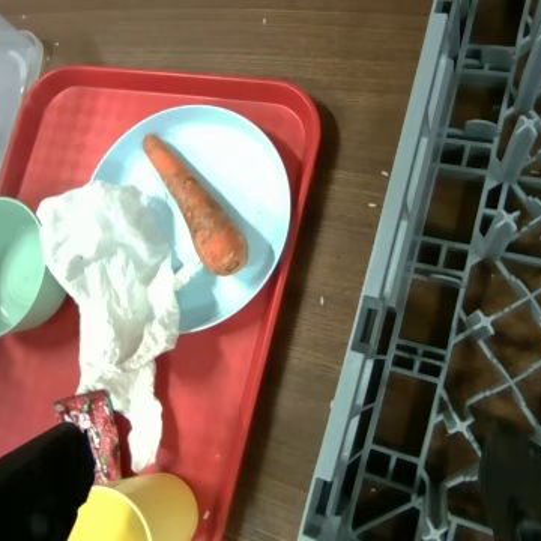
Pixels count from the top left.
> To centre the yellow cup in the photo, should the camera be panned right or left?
Left.
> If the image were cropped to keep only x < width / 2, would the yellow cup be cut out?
No.
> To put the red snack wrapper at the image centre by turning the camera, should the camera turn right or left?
Left.
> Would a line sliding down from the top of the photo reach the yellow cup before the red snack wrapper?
No.
